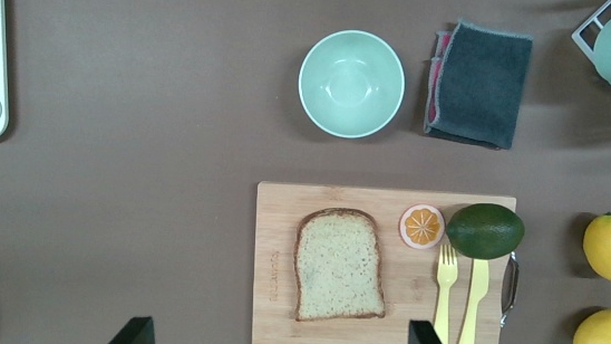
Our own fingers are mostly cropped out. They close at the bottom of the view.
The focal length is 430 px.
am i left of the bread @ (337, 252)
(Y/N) Y
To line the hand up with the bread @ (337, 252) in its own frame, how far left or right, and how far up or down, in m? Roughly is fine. right by 0.04 meters / down by 0.09 meters
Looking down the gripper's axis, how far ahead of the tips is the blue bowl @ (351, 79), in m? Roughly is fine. 0.38 meters
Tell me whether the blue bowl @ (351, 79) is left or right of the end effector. right
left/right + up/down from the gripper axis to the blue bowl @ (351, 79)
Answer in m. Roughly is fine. right by 0.06 meters / up by 0.13 meters
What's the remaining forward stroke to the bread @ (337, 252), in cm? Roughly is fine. 38 centimeters
